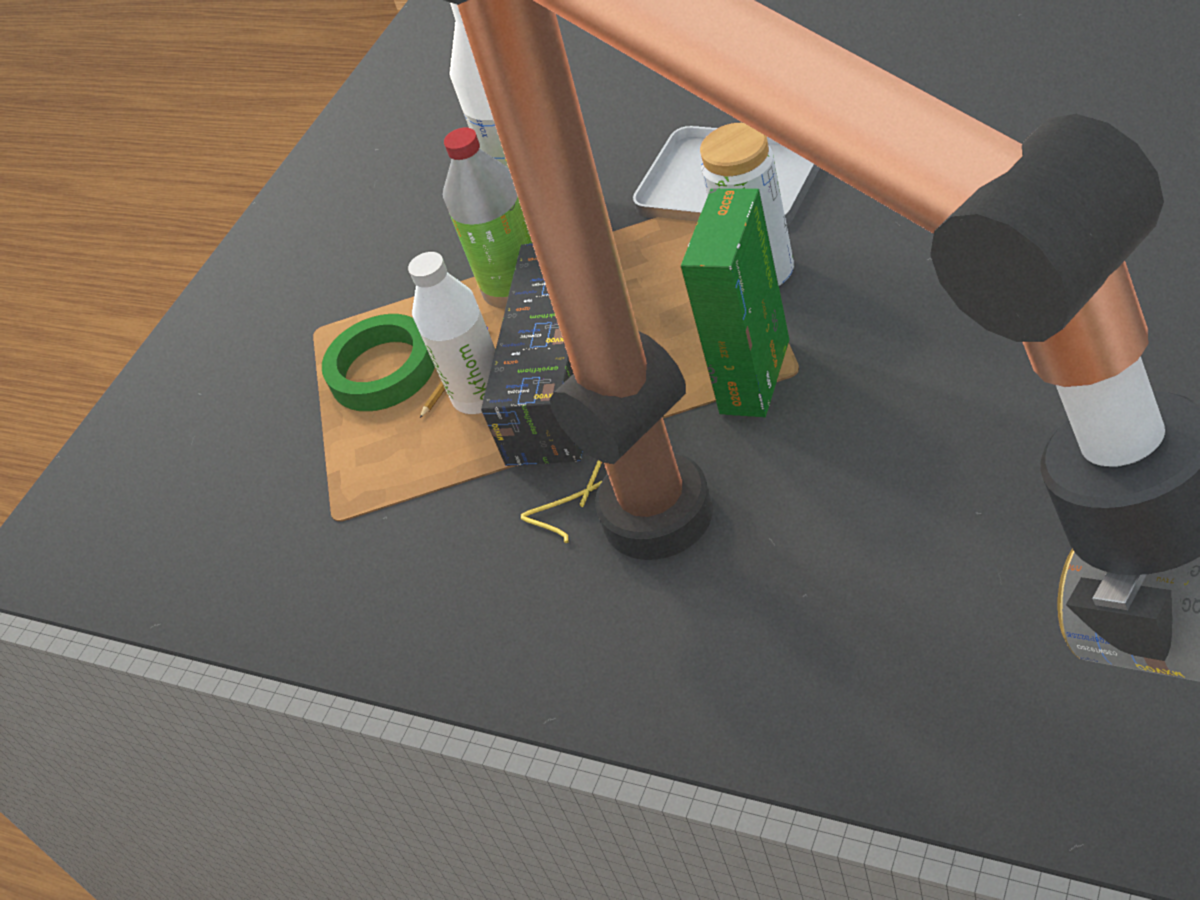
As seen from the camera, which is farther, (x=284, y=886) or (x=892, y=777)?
(x=284, y=886)

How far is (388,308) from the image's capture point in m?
1.47

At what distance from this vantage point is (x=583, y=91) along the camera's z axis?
164.7cm

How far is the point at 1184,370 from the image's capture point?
1.18 meters

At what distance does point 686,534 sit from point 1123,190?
58.3cm

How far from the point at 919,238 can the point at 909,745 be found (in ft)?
1.73

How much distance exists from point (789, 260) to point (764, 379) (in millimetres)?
159

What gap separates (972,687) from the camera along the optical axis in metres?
1.04

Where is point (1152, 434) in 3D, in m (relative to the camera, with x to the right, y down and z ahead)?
(0.262, -0.007, 0.704)

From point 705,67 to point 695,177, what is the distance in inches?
30.85

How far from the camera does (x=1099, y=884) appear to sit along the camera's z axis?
92.9 cm

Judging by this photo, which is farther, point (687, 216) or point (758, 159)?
point (687, 216)

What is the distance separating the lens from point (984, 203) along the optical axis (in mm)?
630

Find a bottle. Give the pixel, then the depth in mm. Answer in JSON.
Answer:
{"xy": [452, 331], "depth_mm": 1268}

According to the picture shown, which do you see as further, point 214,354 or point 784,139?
point 214,354

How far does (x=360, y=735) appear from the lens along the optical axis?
93.0 centimetres

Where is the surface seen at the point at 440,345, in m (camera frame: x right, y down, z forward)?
(-0.138, -0.090, 1.279)

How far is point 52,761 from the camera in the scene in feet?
4.10
